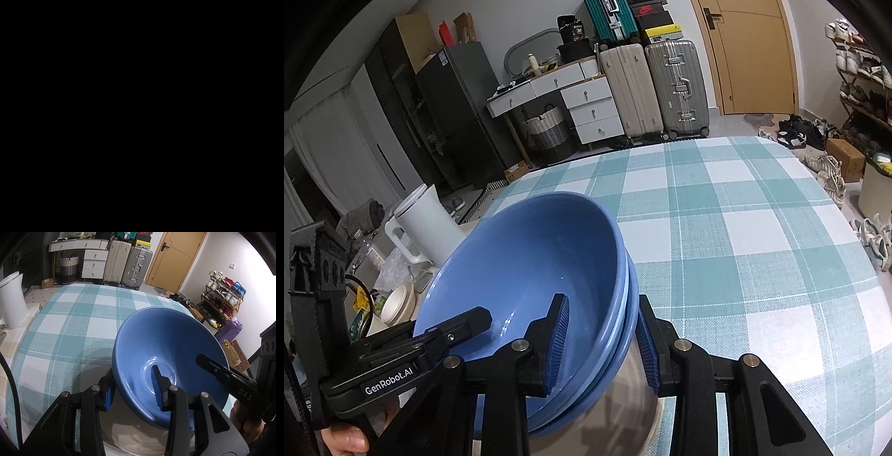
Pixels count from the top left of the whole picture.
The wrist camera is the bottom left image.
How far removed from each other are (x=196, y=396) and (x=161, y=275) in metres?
2.974

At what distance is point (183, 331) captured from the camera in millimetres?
197

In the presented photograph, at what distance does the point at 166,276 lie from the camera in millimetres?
2413

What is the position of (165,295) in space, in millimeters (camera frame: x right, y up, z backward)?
(757, 1107, -2408)

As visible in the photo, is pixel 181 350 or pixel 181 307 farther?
pixel 181 307

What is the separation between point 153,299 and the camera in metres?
0.569

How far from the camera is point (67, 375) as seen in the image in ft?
0.588

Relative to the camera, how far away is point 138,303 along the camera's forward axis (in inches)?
18.58

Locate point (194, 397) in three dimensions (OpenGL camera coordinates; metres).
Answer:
(0.048, -0.047, -0.065)

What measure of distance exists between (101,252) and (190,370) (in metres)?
1.983

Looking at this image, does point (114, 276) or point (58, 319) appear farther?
point (114, 276)

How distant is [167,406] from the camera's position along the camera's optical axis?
6.2 centimetres

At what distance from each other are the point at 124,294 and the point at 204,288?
2.573 meters

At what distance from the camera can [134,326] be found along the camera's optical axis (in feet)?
0.478

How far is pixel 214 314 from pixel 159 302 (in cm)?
177.9

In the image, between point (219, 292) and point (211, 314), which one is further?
point (211, 314)

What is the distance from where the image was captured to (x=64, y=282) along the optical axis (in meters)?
1.496
